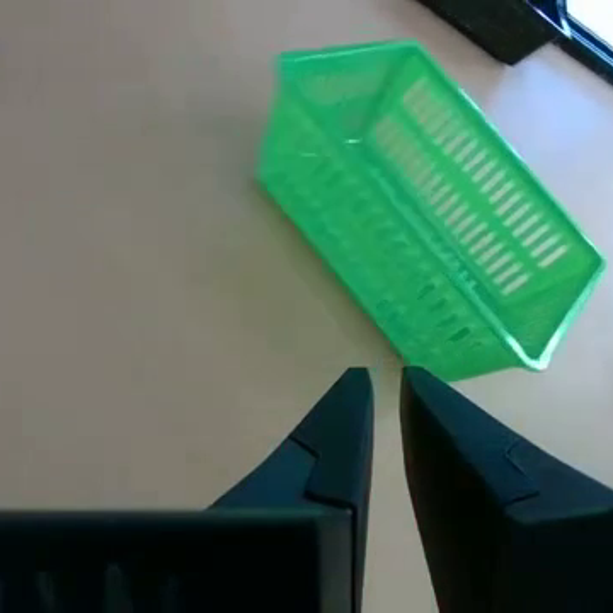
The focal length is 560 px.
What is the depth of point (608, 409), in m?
0.314
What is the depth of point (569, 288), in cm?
25.4
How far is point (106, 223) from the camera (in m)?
0.199
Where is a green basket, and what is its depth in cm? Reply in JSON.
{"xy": [389, 120], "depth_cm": 29.4}
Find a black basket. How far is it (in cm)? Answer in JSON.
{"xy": [509, 26], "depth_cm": 47.1}
